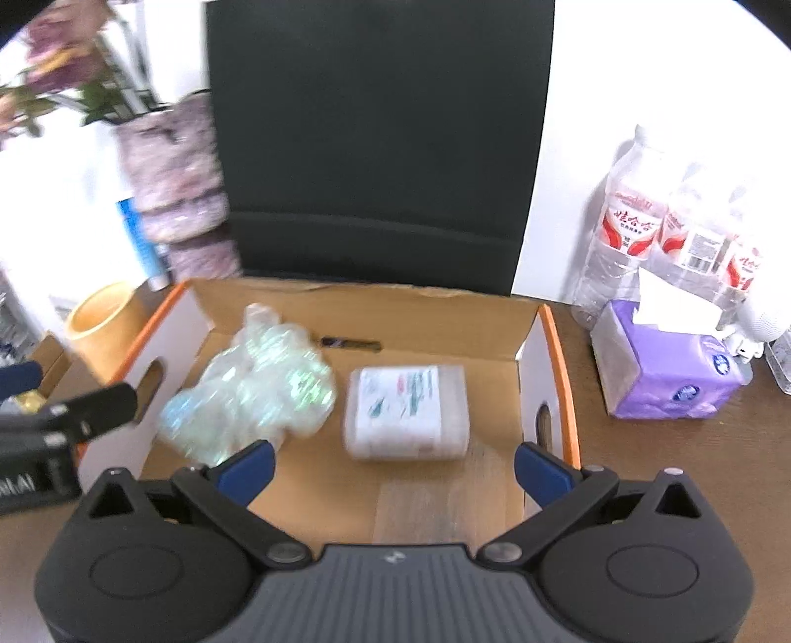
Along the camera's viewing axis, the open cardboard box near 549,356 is 254 millimeters out.
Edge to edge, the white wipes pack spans 85 millimeters.
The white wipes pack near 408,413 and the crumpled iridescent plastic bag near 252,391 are 115 millimeters apart.
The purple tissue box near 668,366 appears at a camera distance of 243 millimeters.
